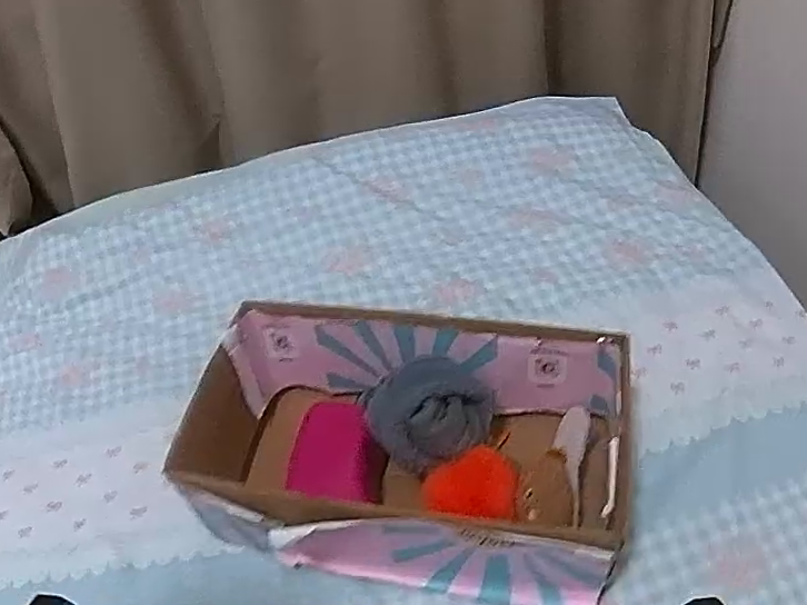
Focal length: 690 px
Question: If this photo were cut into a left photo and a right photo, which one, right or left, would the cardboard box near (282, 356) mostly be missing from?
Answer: right

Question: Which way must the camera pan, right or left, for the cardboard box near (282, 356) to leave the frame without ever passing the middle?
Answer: right

